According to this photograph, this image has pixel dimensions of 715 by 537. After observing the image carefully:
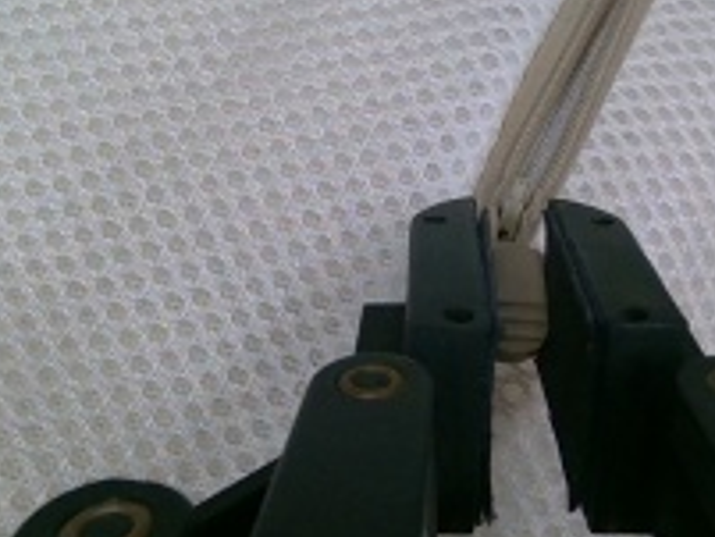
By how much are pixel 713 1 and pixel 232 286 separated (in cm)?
10.5

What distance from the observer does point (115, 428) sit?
0.118m

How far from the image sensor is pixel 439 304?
7.6 cm

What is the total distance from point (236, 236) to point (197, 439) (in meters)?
0.031

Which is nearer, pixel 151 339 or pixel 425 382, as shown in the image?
pixel 425 382

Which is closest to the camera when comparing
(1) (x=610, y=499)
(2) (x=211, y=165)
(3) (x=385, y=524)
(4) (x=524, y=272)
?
(3) (x=385, y=524)

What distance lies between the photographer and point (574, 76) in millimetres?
134

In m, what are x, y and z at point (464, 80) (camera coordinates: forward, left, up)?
(0.130, -0.018, 0.032)

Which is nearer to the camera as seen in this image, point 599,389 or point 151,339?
point 599,389

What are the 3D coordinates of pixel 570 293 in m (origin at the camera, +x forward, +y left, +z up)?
(0.083, -0.023, -0.003)

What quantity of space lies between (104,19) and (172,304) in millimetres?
47

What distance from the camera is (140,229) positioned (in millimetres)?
124

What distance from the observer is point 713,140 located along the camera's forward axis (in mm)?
135

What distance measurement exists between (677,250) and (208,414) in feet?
0.271

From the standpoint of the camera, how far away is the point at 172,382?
0.119 metres

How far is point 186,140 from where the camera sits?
0.127m

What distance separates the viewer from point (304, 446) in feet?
0.205

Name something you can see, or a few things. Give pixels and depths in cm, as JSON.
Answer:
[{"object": "zipper", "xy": [595, 37], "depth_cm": 13.6}]
